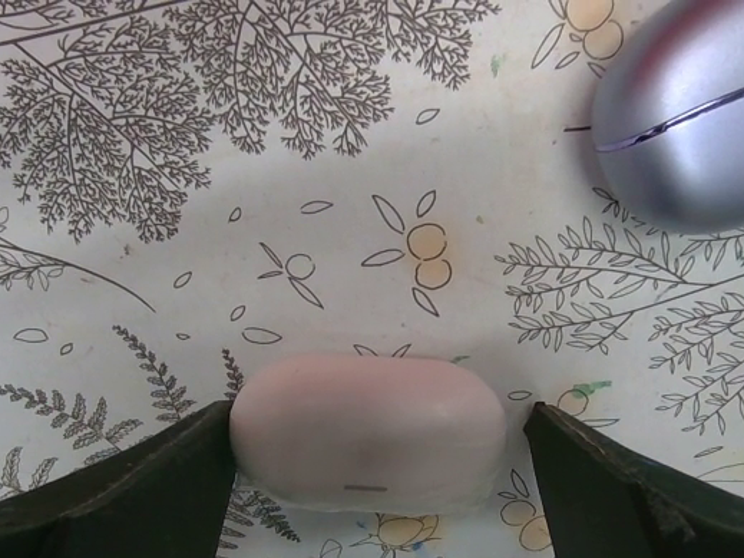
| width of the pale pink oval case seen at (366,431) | 38 mm |
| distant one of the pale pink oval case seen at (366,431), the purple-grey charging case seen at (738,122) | the pale pink oval case |
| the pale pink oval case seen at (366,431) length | 66 mm |
